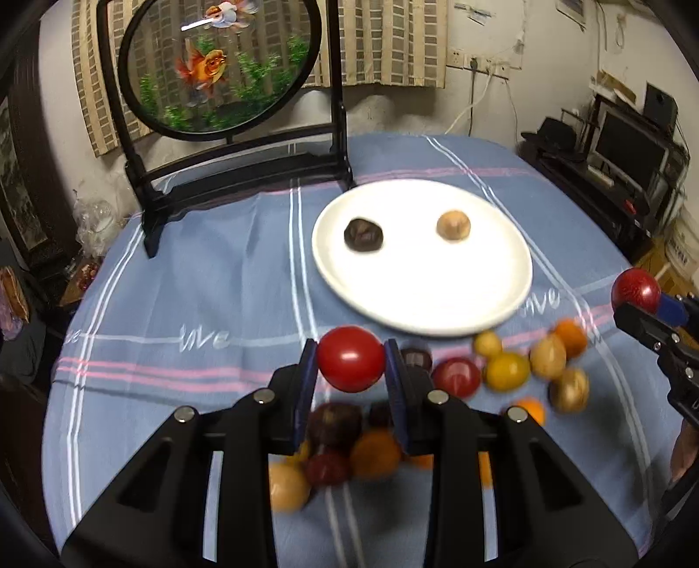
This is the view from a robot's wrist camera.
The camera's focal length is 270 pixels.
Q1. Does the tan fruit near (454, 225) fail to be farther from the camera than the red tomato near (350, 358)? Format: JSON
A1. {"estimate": "no"}

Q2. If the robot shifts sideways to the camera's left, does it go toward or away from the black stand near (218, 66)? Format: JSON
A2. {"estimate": "toward"}

